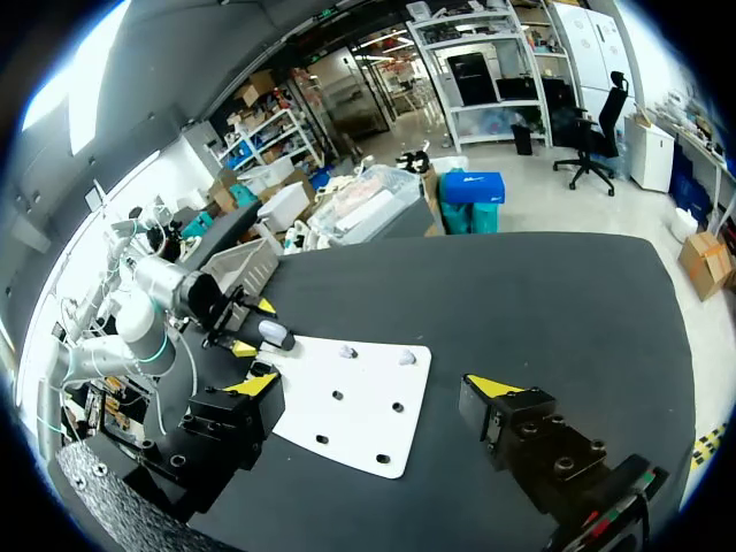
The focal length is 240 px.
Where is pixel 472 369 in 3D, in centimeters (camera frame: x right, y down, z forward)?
(11.1, 9.1, 24.5)

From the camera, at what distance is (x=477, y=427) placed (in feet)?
0.246

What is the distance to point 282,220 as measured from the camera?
5.502ft

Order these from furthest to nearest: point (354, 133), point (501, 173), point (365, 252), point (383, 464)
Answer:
point (354, 133)
point (501, 173)
point (365, 252)
point (383, 464)

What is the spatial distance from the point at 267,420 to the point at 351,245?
0.457 m

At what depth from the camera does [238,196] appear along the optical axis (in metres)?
2.743

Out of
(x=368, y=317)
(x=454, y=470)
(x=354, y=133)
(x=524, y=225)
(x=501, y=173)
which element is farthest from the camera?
(x=354, y=133)

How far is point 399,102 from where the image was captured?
155.86 inches

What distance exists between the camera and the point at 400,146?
3.356 m

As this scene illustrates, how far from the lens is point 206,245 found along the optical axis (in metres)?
1.329

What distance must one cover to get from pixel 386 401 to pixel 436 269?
211 mm

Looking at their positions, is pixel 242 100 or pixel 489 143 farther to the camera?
pixel 242 100

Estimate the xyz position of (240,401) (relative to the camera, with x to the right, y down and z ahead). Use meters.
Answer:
(-0.044, 0.038, 0.065)

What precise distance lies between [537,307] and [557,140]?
307.6cm

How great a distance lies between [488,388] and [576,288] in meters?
0.277

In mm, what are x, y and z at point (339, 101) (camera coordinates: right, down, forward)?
(-717, -4025, 4051)

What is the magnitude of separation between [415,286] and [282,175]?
2791 millimetres

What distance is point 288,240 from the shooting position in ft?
3.482

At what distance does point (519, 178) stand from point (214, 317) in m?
2.353

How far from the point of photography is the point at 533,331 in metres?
0.238

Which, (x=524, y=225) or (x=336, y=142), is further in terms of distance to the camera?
(x=336, y=142)

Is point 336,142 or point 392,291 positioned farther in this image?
point 336,142

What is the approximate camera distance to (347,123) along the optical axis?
4433 millimetres
